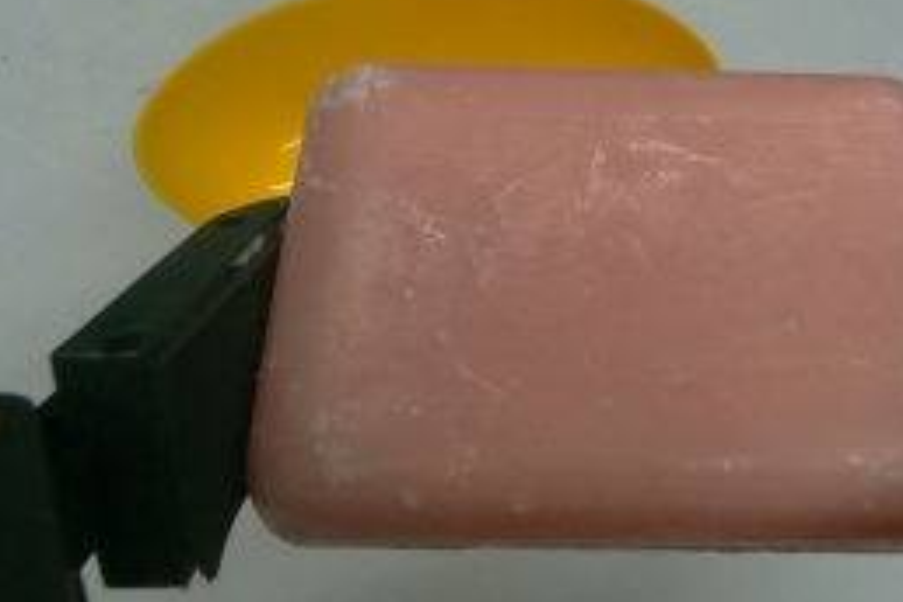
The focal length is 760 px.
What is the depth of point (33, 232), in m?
0.201
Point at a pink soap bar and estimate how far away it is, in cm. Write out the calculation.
Position in the image: (638, 334)
Edges: (643, 543), (648, 74)
Span in the image = √((648 − 643)² + (543 − 74)²) = 469 px
Real span ≈ 4.8 cm
Distance = focal length × real span ÷ span in the image = 760 × 4.8 ÷ 469 = 7.8 cm
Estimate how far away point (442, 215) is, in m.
0.077
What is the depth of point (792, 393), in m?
0.070
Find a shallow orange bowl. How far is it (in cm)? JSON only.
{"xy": [467, 15], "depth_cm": 19.0}
